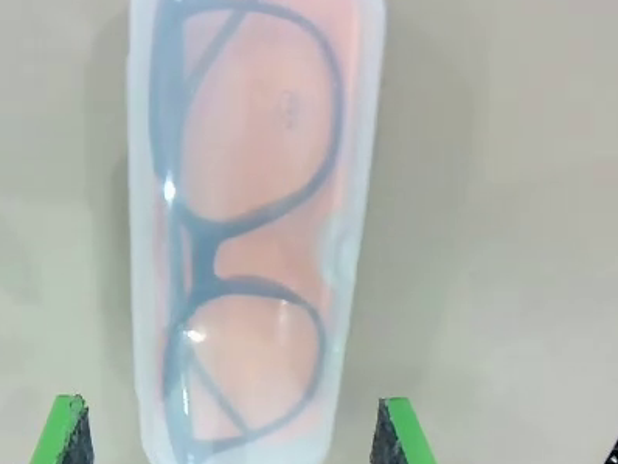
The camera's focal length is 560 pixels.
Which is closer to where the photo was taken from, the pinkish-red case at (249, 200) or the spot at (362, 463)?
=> The pinkish-red case at (249, 200).
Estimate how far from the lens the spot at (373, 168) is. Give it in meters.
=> Roughly 0.17 m.
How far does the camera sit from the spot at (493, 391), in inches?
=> Roughly 8 in.
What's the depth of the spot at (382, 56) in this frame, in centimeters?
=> Roughly 15 cm.
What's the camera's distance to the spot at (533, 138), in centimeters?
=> Roughly 17 cm.
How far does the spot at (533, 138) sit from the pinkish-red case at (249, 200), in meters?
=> Roughly 0.09 m.
